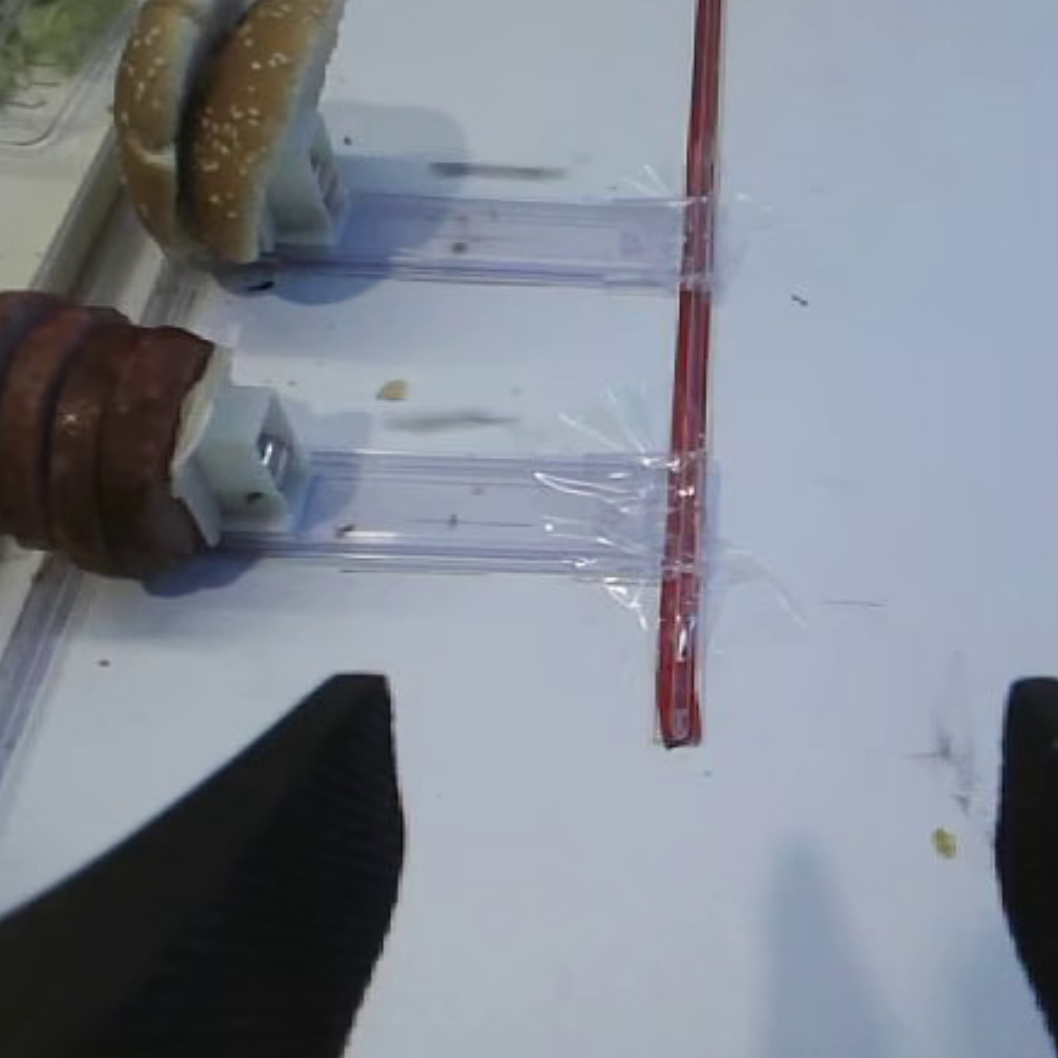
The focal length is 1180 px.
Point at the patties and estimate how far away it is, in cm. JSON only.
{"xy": [64, 430], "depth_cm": 27.9}
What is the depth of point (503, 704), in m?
0.304
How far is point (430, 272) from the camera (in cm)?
39.2
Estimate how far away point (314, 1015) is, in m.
0.087
